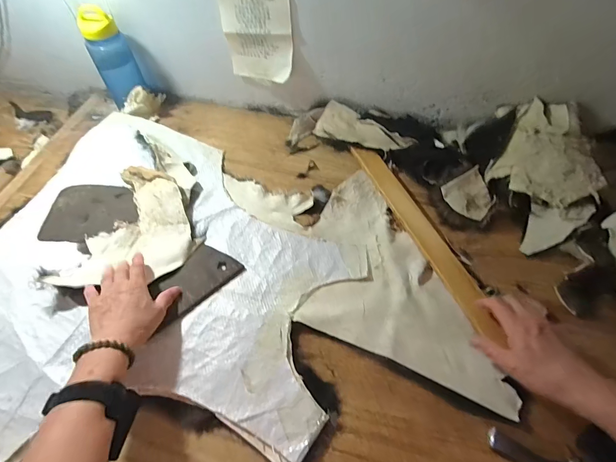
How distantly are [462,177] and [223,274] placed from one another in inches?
18.66

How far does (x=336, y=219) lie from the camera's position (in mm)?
619

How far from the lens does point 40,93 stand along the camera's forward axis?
0.92 m

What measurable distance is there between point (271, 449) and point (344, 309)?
206 millimetres

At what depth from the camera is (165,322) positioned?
0.51 meters

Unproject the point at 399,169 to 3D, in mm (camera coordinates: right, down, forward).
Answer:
(189, -128, 685)

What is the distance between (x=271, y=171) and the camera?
2.259ft

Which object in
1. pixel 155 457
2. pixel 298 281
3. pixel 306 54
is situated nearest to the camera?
pixel 155 457

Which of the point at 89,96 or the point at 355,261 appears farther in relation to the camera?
the point at 89,96

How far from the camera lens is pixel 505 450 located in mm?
432

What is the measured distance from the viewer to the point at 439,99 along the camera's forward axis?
674 mm

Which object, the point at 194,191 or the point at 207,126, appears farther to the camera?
the point at 207,126

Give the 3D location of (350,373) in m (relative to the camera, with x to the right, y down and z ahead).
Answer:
(0.059, 0.201, 0.486)

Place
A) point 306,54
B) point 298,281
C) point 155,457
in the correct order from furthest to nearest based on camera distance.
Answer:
1. point 306,54
2. point 298,281
3. point 155,457

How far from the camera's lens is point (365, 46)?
23.84 inches

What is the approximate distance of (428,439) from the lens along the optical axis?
44.7 cm

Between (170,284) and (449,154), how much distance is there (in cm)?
56.2

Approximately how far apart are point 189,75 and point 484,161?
2.209ft

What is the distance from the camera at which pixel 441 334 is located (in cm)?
49.9

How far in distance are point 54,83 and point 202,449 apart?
3.246ft

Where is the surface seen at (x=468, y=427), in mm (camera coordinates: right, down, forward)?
(207, 252, 450)

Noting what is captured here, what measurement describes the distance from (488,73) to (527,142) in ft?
0.48

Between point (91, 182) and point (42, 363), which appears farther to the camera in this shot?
point (91, 182)
